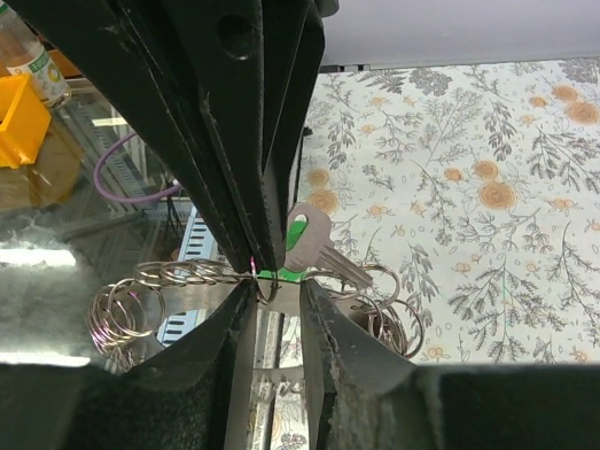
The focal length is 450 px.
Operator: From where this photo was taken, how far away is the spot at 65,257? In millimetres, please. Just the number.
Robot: 547
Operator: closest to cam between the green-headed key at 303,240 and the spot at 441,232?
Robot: green-headed key at 303,240
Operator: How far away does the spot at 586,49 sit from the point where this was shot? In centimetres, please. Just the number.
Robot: 70
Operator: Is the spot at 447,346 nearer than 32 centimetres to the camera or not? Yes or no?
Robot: No.
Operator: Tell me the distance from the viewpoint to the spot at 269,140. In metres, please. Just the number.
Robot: 0.13
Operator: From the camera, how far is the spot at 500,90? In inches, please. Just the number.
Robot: 25
